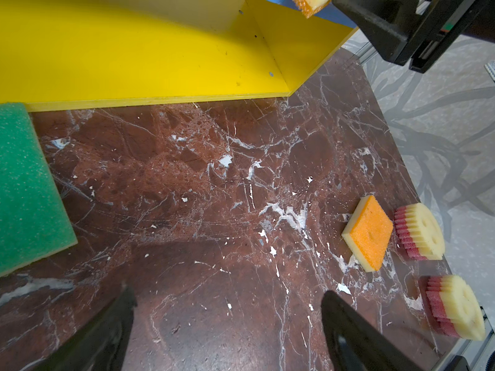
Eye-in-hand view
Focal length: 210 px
(1) Suppose a tracker confused the two and placed the green sponge at (0, 220) at the orange-faced sponge at (369, 228)'s location. In the image, is its error toward the left or right?
Solution: Right
(2) With x increasing rightward, is the step dx from the image centre to the orange-faced sponge at (369, 228) positive?
Solution: Yes
(3) If a plan requires the green sponge at (0, 220) to be right of the gripper in the camera view, is that requirement met?
Solution: No
